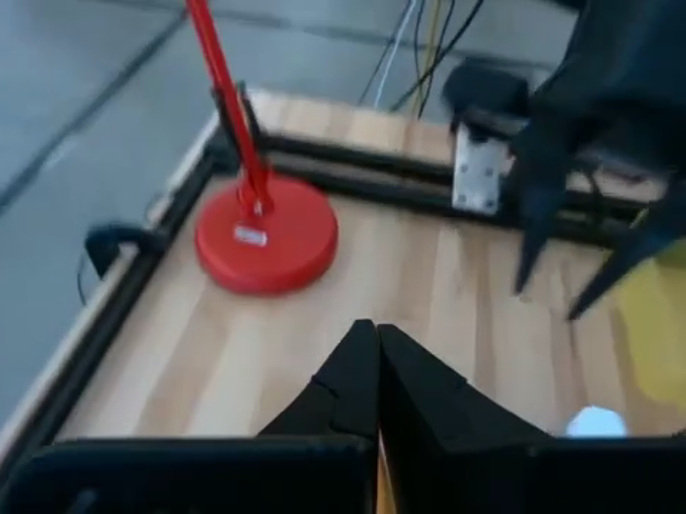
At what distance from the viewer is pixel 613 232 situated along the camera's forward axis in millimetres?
513

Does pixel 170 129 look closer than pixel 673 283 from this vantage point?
No

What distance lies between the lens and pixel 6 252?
1.46 meters

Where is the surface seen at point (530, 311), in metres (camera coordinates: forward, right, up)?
(0.458, 0.185, -0.054)

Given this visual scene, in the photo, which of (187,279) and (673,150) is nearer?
(673,150)

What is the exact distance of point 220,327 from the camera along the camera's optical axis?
0.42 metres

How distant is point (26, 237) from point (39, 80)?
98.8 cm

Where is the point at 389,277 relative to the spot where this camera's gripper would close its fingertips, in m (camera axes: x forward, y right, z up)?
(0.362, 0.039, -0.001)

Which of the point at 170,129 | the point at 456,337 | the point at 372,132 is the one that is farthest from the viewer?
the point at 170,129

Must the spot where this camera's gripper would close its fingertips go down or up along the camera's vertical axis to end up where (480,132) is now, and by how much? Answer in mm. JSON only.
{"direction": "up", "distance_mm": 94}

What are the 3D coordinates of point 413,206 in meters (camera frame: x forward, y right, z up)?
(0.528, 0.080, 0.057)

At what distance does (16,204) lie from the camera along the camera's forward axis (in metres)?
1.59

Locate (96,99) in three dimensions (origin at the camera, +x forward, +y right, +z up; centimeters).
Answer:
(201.6, -109.2, 69.9)

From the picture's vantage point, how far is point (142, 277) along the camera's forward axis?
0.44m

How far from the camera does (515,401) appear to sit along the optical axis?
39.6cm

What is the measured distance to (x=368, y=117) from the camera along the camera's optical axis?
63.5cm

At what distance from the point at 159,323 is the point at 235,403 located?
107 mm

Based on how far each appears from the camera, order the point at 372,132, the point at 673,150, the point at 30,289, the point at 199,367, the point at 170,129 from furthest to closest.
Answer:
the point at 170,129 > the point at 30,289 > the point at 372,132 > the point at 199,367 > the point at 673,150

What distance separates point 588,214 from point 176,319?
46.0 centimetres

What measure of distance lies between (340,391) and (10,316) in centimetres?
158.7

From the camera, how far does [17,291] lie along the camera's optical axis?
4.499 feet

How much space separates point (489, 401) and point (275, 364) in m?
0.35

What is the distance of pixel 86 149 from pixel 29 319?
2.590 ft

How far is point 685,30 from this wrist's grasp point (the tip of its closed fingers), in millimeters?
159

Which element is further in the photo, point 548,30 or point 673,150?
point 548,30

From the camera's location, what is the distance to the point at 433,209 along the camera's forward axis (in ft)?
1.73

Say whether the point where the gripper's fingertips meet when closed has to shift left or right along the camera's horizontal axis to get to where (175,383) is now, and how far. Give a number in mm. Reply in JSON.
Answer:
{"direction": "left", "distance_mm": 148}
